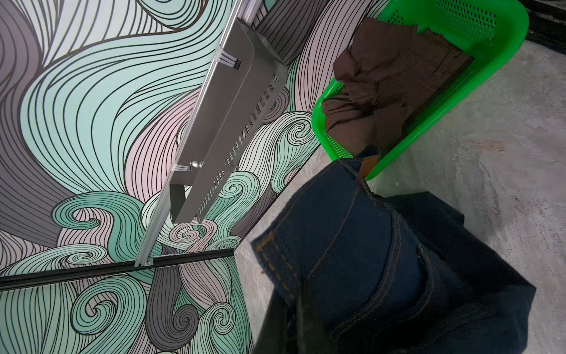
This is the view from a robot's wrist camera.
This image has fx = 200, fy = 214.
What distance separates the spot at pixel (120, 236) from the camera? Roughly 64.0 cm
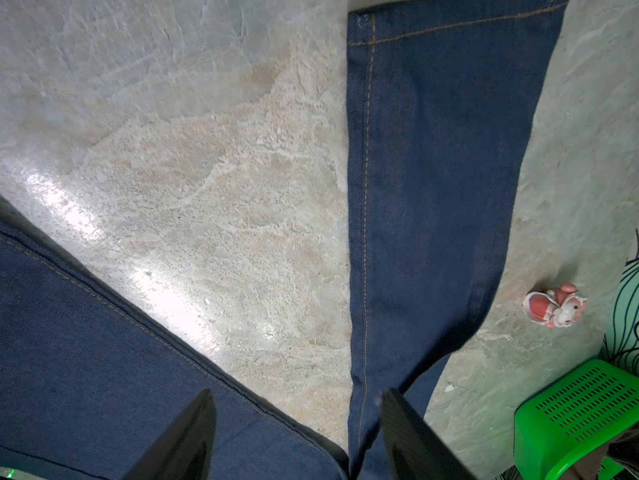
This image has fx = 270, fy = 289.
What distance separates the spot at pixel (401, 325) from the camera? Roughly 29.9 cm
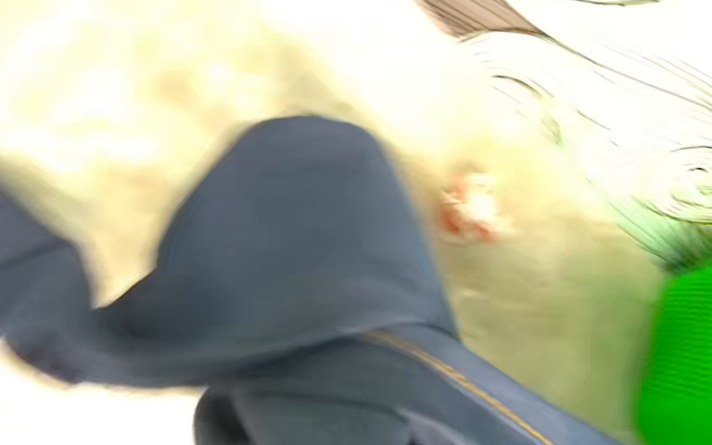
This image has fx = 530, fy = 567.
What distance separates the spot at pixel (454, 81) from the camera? Roughly 54.9 cm
